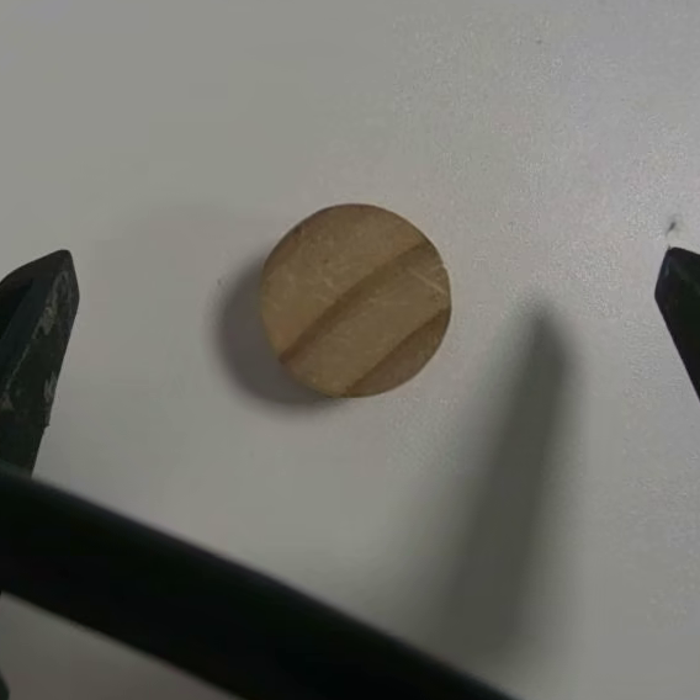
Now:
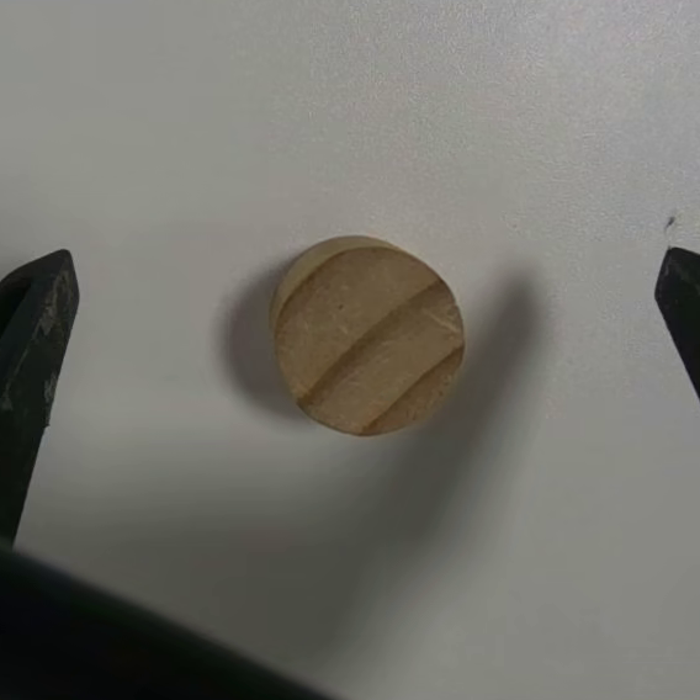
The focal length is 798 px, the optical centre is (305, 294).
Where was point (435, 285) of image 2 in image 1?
[422, 245]
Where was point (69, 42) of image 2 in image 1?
[97, 44]
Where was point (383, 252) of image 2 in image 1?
[370, 209]
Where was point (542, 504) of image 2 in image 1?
[550, 523]
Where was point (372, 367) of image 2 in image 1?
[357, 324]
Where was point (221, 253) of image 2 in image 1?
[221, 238]
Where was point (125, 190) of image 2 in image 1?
[134, 175]
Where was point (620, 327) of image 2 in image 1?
[625, 331]
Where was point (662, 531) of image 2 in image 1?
[687, 564]
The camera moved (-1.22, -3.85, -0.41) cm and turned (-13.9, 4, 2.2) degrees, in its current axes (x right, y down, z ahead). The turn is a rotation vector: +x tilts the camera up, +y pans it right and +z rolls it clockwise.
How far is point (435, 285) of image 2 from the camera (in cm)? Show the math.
Same point in image 1: (422, 245)
Lens distortion: small
Corrected for the turn = (422, 245) rotated by (13.9, -4, -2.2) degrees = (364, 41)
Parallax in y = 41 − 285 = -244 px
Pixels from centre = 41 − 294 = -253 px
Depth = (focal length × move down − pixels from centre × move ahead) ÷ parallax = (798 × (-3.85) − (-253) × (-0.41)) ÷ (-244) = (-3072.3 − 103.73) ÷ (-244) = -3176.03 ÷ (-244) = 13.0 cm
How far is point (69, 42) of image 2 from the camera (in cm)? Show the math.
Same point in image 1: (97, 44)
Lens distortion: small
Corrected for the turn = (97, 44) rotated by (13.9, -4, -2.2) degrees = (-7, -189)
Parallax in y = -189 − 42 = -231 px
Pixels from centre = -189 − 294 = -483 px
Depth = (focal length × move down − pixels from centre × move ahead) ÷ parallax = (798 × (-3.85) − (-483) × (-0.41)) ÷ (-231) = (-3072.3 − 198.03) ÷ (-231) = -3270.33 ÷ (-231) = 14.2 cm
